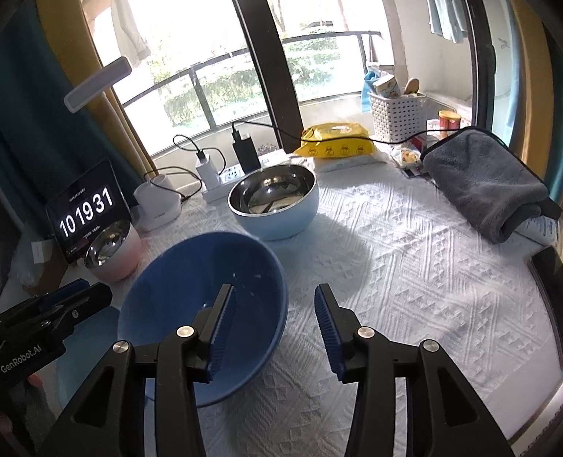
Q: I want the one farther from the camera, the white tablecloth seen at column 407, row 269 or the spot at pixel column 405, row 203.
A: The spot at pixel column 405, row 203
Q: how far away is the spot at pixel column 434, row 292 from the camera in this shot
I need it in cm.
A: About 18.9 cm
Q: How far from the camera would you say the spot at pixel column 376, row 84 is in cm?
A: About 32.7 cm
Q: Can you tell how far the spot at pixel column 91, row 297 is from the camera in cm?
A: About 10.8 cm
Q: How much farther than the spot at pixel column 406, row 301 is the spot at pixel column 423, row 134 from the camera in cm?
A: About 16.6 cm
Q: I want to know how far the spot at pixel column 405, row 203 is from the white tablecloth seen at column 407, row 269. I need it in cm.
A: About 11.6 cm
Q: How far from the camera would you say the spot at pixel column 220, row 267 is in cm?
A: About 22.5 cm
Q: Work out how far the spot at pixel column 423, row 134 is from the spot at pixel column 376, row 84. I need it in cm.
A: About 13.9 cm
